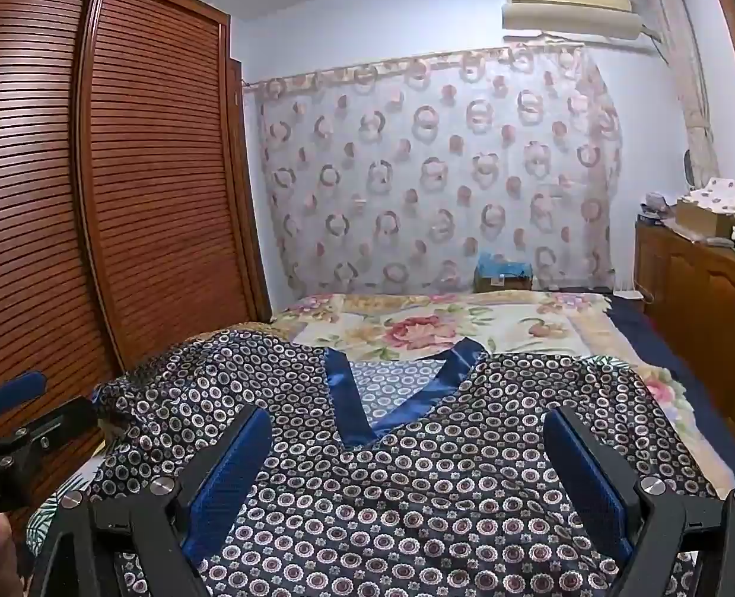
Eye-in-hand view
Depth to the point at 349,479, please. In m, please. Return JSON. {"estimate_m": 0.320}
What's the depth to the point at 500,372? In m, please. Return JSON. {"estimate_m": 0.436}
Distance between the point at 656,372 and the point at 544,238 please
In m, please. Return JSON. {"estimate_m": 1.367}
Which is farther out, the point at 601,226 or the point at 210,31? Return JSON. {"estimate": "point at 601,226"}
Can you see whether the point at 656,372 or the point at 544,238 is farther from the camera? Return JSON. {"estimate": "point at 544,238"}
